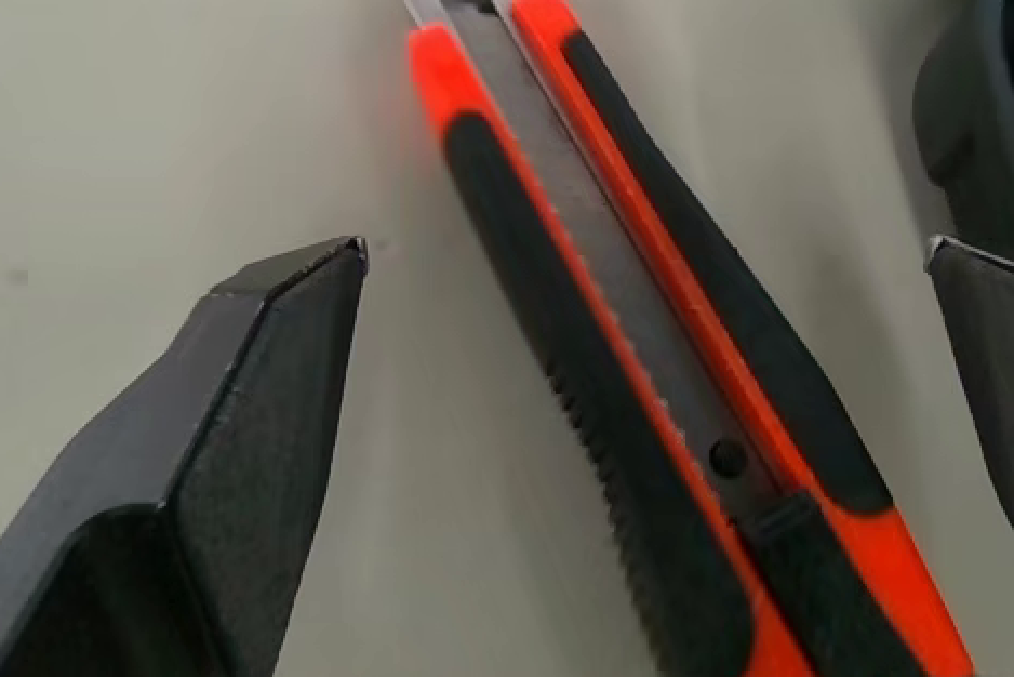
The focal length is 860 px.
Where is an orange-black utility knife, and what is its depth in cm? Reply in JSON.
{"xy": [781, 587], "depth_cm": 9.6}
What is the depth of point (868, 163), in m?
0.14
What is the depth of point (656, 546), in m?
0.10
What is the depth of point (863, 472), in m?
0.10
